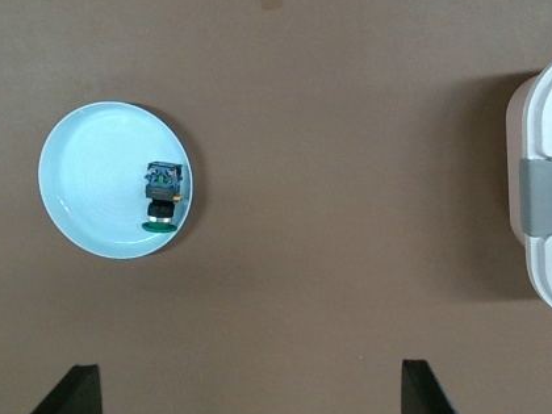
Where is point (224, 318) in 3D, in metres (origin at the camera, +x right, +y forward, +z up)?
(-0.063, 0.632, -0.136)

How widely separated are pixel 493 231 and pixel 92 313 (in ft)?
1.620

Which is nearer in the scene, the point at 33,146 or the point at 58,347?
the point at 33,146

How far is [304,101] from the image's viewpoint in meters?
0.561

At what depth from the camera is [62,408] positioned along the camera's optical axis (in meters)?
0.128

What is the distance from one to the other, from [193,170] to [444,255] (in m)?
0.306

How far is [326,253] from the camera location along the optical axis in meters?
0.599

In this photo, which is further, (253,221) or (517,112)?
(253,221)

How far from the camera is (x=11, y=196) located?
2.058 feet

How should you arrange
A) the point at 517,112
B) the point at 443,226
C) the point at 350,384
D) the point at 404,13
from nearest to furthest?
the point at 517,112 < the point at 404,13 < the point at 443,226 < the point at 350,384

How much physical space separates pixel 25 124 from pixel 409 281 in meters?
0.489

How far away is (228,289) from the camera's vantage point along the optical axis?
2.044 feet

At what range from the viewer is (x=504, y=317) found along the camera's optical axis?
59.1cm

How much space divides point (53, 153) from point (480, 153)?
487 mm

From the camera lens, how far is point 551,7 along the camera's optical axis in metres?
0.510

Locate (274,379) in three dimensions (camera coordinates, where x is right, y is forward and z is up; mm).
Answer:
(-2, 643, -213)

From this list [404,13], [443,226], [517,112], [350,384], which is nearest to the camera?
[517,112]

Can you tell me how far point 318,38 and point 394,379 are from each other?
411 millimetres

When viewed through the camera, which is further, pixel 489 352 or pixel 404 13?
pixel 489 352

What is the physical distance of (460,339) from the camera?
1.980 feet

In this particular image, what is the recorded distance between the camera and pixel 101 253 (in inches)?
24.12

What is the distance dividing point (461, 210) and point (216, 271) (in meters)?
0.294

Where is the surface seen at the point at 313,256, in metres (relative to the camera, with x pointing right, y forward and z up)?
(0.044, 0.601, -0.058)
